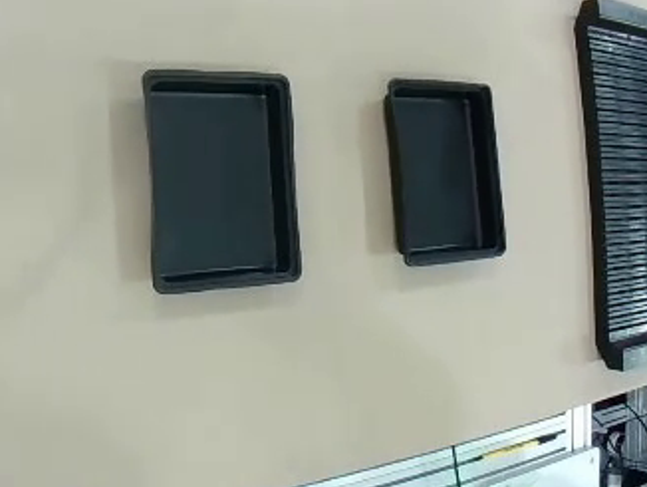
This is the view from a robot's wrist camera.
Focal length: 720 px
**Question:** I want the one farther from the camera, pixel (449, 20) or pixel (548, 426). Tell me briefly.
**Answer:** Pixel (548, 426) is further away.

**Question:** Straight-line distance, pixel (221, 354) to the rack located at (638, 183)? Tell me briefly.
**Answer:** Looks like 24.0 in.

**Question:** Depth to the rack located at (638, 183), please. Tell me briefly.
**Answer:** Close to 35.6 in.

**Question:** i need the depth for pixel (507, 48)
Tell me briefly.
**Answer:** The camera is 32.2 in from pixel (507, 48).

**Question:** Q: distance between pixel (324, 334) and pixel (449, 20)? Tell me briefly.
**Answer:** Roughly 14.9 in in a straight line.

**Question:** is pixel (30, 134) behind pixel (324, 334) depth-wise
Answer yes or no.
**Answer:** No.

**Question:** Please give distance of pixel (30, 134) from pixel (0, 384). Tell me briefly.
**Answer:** About 8.3 in apart.

